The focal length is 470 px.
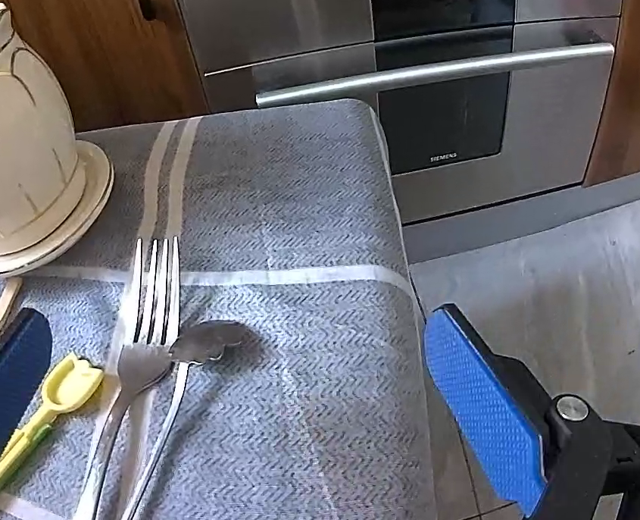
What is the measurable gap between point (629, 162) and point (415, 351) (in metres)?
0.81

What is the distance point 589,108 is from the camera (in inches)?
24.29

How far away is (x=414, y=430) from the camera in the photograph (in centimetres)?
14.7

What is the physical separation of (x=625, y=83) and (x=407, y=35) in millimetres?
406

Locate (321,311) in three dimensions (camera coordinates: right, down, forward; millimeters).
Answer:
(1, 19, 177)

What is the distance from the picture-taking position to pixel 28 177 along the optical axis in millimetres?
164

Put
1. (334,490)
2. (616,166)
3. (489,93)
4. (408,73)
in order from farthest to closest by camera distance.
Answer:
(616,166), (489,93), (408,73), (334,490)

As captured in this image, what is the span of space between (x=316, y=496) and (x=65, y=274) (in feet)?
0.50

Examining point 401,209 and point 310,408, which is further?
point 401,209

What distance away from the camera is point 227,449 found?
14.5 cm

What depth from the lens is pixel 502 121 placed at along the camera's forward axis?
608mm

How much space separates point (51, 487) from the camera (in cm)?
13.4

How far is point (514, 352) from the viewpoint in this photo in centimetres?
69.4

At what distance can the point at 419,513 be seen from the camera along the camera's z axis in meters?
0.13

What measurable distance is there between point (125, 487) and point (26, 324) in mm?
78

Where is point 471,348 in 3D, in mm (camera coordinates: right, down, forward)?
(33, 20, 97)

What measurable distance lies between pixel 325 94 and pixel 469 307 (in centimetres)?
44.7

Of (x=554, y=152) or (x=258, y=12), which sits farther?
(x=554, y=152)

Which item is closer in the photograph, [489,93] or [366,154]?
[366,154]

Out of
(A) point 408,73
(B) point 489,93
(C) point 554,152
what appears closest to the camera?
(A) point 408,73

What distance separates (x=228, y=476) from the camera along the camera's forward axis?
0.14 metres

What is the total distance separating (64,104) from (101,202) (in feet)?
0.16

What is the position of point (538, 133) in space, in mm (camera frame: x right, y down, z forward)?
(340, -174, 638)
